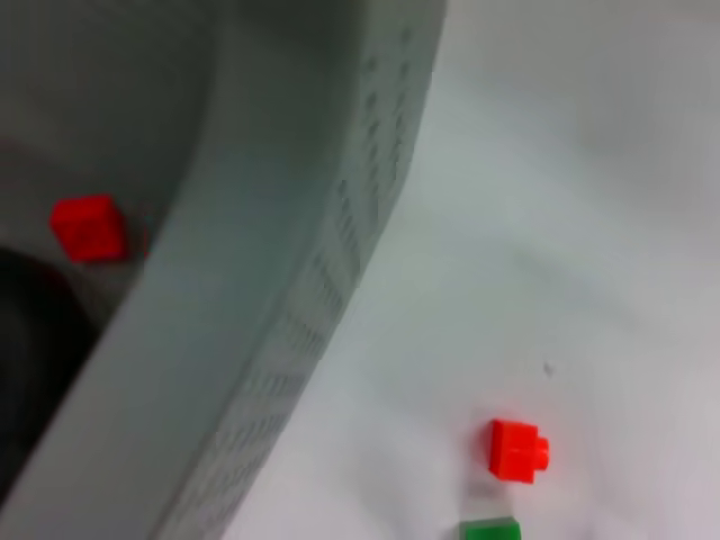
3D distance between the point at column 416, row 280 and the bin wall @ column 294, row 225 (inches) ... 6.3
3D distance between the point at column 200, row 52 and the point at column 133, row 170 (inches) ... 1.7
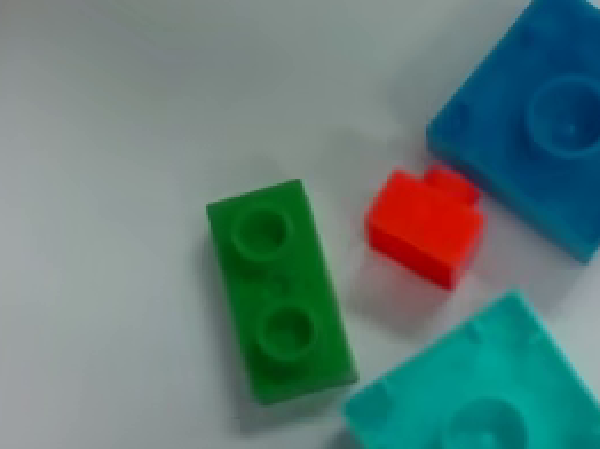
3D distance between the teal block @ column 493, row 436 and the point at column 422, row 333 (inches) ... 0.8
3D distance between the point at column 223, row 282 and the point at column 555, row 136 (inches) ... 2.2
